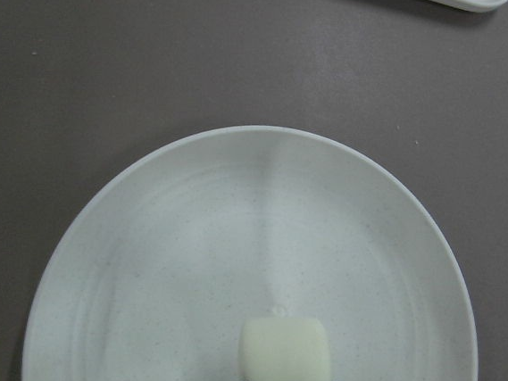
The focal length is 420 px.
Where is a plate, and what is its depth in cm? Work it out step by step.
Pixel: (237, 223)
Opposite edges: (49, 261), (455, 261)
Apparent size = 455 - 49 = 406 px
Actual size ≈ 18.8 cm
Depth = focal length × actual size / apparent size = 420 × 18.8 / 406 = 19.4 cm
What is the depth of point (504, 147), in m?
0.260
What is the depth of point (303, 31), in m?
0.257
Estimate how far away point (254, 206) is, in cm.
21.7
